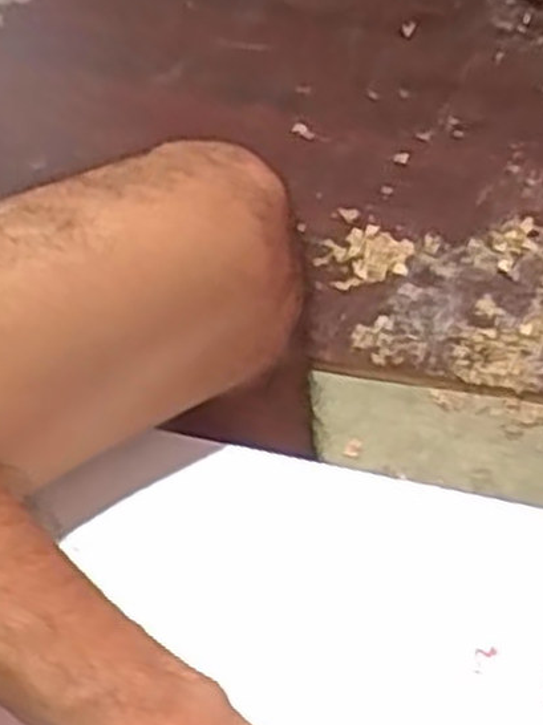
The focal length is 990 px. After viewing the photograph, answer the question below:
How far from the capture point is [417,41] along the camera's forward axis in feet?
4.618

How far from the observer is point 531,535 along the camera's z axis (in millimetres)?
464

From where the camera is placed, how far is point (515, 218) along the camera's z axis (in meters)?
1.158

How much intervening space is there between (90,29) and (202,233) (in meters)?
1.091

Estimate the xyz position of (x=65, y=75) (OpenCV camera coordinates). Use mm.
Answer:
(-268, -369, 1410)

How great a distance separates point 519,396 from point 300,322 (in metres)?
0.541

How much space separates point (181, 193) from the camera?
17.75 inches

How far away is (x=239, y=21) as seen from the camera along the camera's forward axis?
4.697 feet

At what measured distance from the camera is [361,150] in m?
1.260

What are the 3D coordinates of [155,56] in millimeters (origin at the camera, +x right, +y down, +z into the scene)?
(-147, -390, 1393)

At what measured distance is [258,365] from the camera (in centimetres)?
49.9

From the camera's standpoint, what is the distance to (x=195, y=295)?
1.451ft

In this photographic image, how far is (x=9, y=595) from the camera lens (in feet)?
1.116

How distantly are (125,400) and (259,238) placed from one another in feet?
0.315

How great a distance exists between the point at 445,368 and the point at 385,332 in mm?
76

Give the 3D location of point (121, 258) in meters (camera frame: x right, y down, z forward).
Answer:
(-0.062, -0.042, 0.432)

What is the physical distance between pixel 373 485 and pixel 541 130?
880 millimetres
